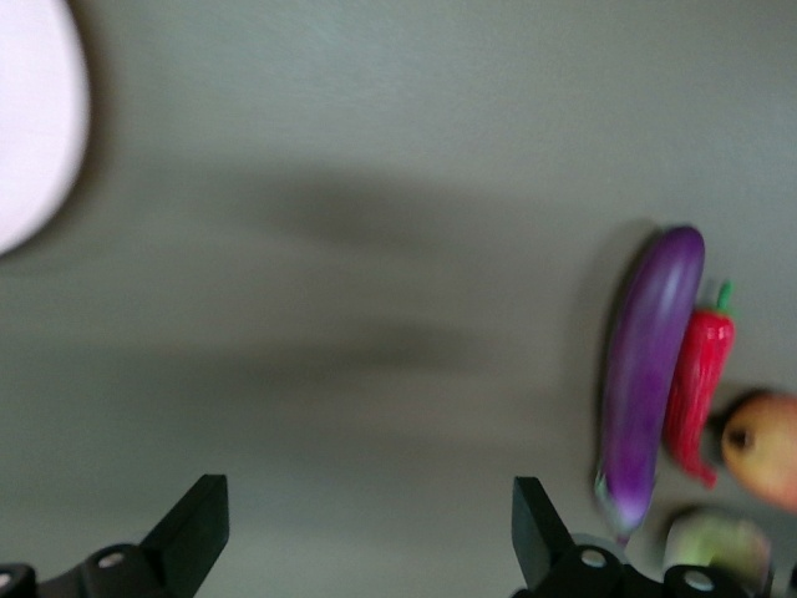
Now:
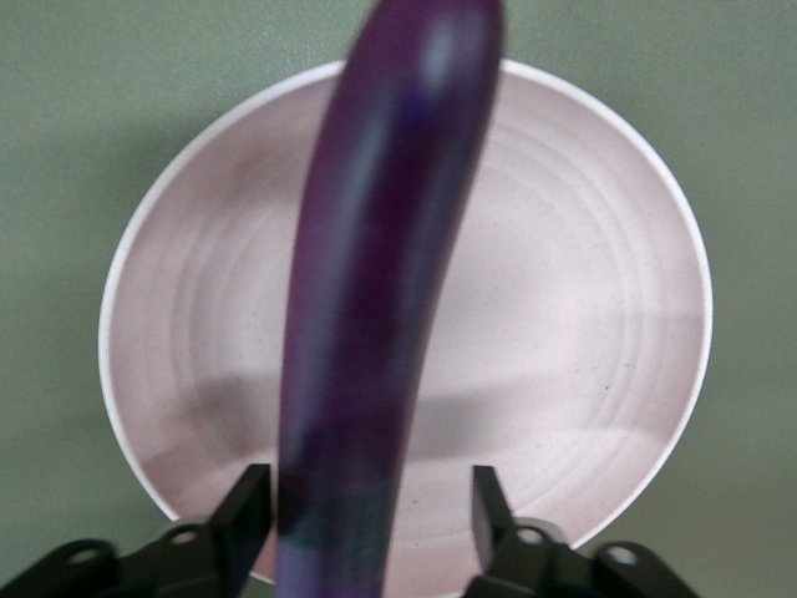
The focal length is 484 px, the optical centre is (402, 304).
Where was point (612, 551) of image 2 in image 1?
on the gripper
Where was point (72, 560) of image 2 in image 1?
on the gripper
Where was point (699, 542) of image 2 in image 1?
[146, 343]
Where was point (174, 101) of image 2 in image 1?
out of view
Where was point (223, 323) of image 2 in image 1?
out of view
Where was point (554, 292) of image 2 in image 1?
out of view
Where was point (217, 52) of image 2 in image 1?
out of view
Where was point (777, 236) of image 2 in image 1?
[200, 87]
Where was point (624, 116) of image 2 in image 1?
out of view
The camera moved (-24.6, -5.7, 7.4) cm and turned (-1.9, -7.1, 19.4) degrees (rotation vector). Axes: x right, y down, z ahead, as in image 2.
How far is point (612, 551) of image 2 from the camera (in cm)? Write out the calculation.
In image 1: it moves with the camera, so can't triangulate
Depth by eye ≈ 10.4 cm
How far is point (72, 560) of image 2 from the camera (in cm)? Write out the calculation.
In image 1: it moves with the camera, so can't triangulate
Depth by eye ≈ 10.0 cm
